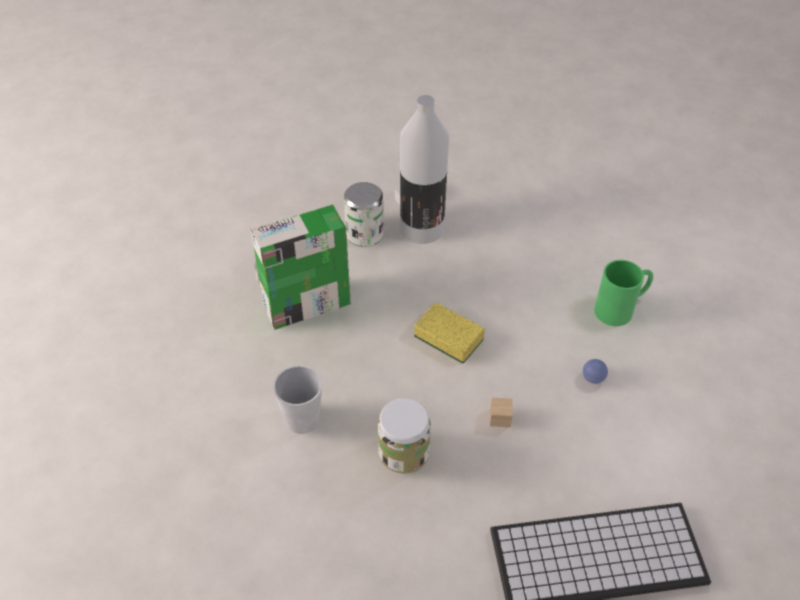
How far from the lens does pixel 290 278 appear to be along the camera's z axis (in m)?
1.571

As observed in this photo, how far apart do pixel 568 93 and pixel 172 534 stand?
1316mm

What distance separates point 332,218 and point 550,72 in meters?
0.863

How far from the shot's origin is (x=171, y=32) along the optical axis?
2.260 metres

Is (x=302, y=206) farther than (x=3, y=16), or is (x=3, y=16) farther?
(x=3, y=16)

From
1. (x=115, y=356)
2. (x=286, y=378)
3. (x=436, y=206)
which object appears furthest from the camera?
(x=436, y=206)

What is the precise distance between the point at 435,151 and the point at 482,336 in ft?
1.106

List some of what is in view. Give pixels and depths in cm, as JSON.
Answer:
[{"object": "bottle", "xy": [423, 174], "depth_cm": 165.6}, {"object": "keyboard", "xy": [599, 555], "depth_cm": 135.6}]

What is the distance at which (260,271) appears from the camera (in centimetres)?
158.3

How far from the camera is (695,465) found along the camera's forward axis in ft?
4.836

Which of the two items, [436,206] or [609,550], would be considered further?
[436,206]

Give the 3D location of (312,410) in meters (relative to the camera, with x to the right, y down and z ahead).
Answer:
(-0.139, 0.176, 1.458)

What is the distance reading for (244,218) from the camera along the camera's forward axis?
1838 mm

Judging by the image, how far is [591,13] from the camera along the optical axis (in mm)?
2319

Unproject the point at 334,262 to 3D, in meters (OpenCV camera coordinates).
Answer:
(-0.113, -0.065, 1.590)

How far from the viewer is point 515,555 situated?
135.9 centimetres

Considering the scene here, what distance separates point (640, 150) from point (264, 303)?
88.8 cm

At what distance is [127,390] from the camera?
1.566m
